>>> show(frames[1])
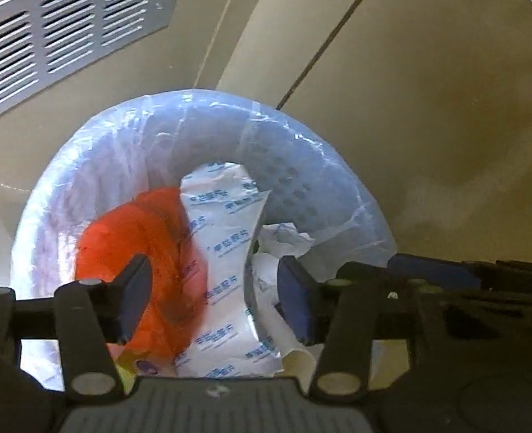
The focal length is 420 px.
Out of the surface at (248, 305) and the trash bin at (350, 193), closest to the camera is the surface at (248, 305).
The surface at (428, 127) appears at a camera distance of 292 millimeters.
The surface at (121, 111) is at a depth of 250 millimeters.
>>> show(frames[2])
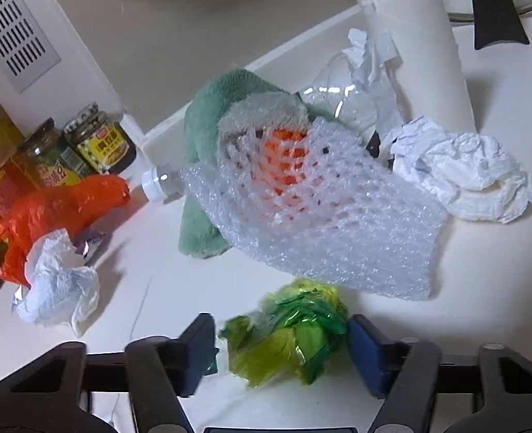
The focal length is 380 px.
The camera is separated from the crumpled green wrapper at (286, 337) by 132 millimeters.
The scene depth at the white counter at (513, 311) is 137 millimeters.
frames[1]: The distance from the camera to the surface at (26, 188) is 298 millimeters.
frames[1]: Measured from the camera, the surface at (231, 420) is 57 millimeters away.
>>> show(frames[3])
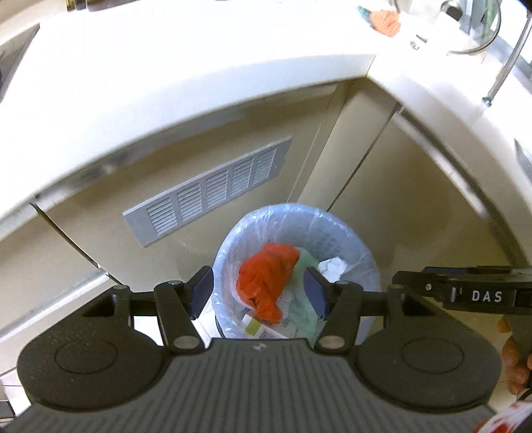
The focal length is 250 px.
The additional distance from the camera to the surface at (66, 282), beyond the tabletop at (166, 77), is 94 millimeters.
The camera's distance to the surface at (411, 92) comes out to 223 millimeters.
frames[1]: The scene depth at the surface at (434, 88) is 267 millimeters.
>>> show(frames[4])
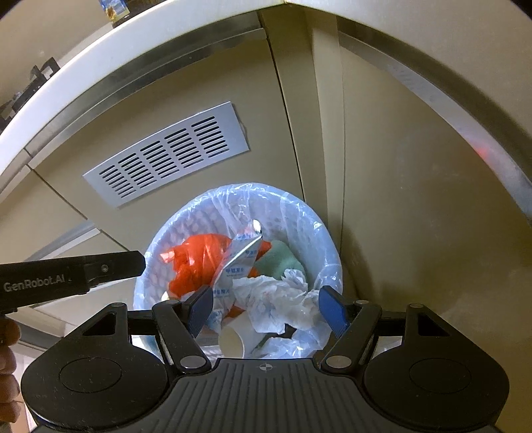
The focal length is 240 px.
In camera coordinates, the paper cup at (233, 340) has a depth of 228 millimeters.
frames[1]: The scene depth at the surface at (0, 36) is 149 millimeters.
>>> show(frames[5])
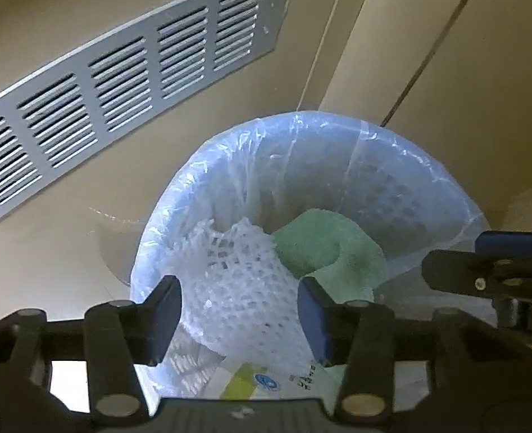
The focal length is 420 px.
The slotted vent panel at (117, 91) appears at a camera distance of 197 millimeters.
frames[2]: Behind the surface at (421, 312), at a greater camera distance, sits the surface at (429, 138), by 34 millimeters.
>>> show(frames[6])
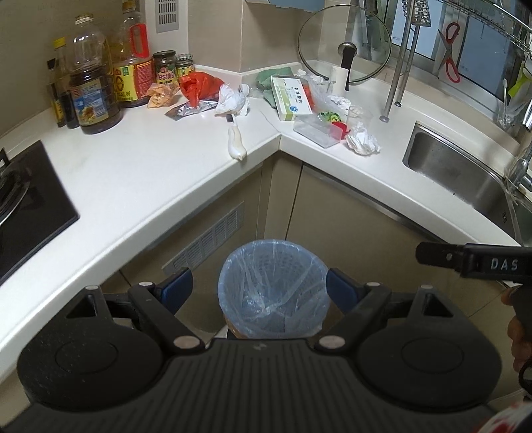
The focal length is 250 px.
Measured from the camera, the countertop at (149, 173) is 367 millimeters away.
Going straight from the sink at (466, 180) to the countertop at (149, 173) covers 916 millimeters.
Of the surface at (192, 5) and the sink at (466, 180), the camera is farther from the sink at (466, 180).
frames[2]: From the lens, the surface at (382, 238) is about 177 millimeters away.
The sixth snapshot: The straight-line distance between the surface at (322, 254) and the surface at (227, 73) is 560 millimeters.
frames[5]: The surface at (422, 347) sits 91 millimeters from the camera.
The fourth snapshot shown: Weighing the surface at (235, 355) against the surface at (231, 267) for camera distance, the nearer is the surface at (235, 355).
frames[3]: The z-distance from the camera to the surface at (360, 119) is 330 millimeters.
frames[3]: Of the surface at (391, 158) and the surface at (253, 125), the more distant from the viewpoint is the surface at (391, 158).
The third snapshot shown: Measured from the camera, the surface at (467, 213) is 241 millimeters away.
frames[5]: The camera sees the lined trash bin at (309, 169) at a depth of 313 millimeters.
